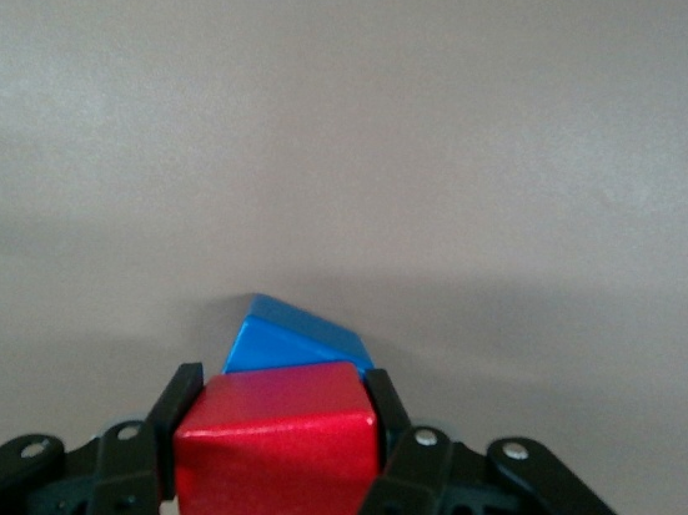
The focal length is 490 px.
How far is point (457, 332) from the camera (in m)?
0.215
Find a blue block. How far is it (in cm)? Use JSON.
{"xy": [280, 334], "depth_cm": 17.0}
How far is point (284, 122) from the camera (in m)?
0.210
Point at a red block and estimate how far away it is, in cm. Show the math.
Location: (271, 440)
Endpoints: (174, 438), (376, 438)
Apparent size = 376 − 174 = 202 px
Physical size ≈ 5.1 cm
Depth = focal length × physical size / apparent size = 490 × 5.1 / 202 = 12.4 cm
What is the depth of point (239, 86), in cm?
20.9
